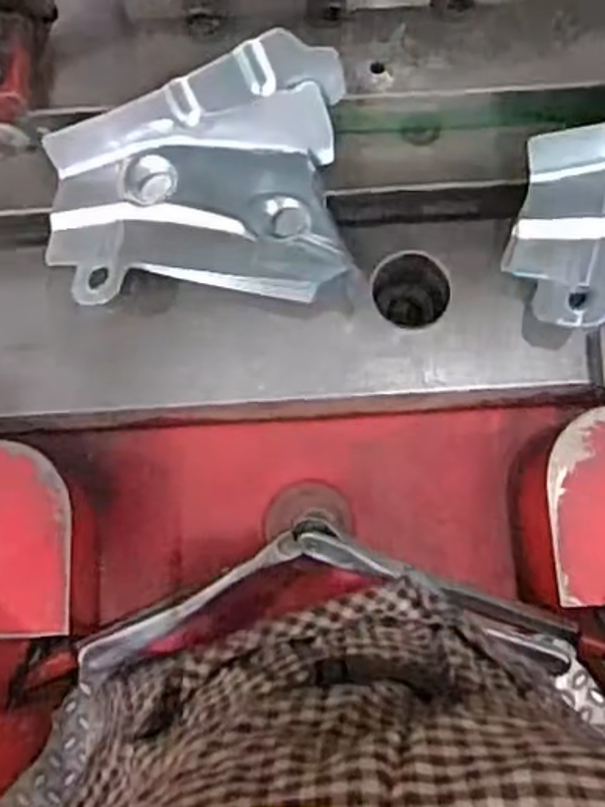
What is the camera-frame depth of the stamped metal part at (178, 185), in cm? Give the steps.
Opposite edges: (44, 150), (336, 152)
Real size across the line of sight ~ 18.6 cm
Apparent size = sqrt((336 - 44)**2 + (152 - 150)**2) = 292 px
Focal length ~ 900 px
Distance from the camera = focal length * real size / apparent size = 900 * 18.6 / 292 = 57.3 cm
